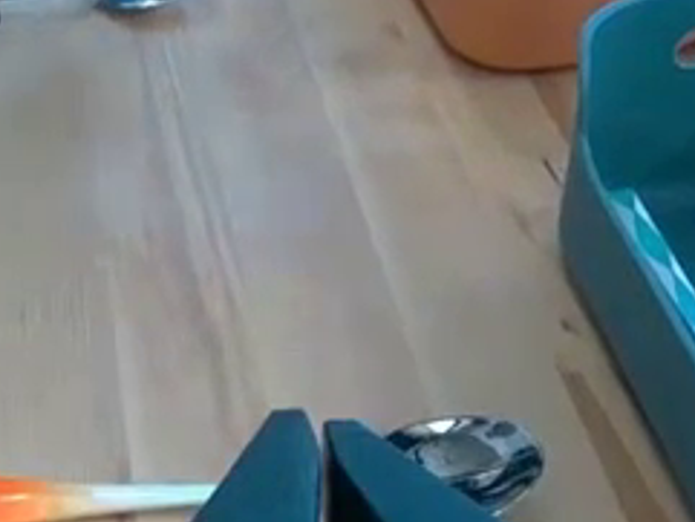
From this vantage point, how far off is the orange-handled spoon seen at (87, 497)? Answer in inches. A rough figure will do.
About 10 inches.

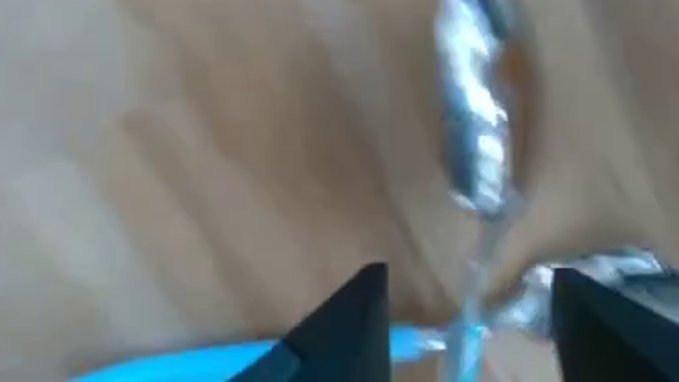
From this vantage point, how far off is the light blue handle seen at (162, 377)? Answer in inches. A rough figure will do.
About 6 inches.

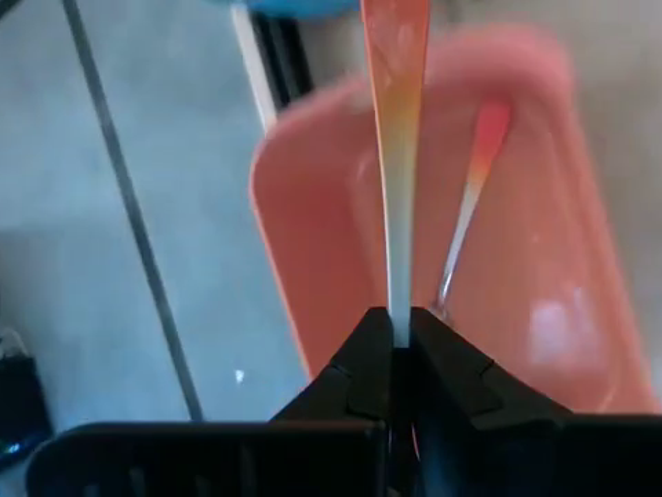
From this vantage point, how far off is the surface at (184, 240)? Answer in inches. A rough figure will do.
About 15 inches.

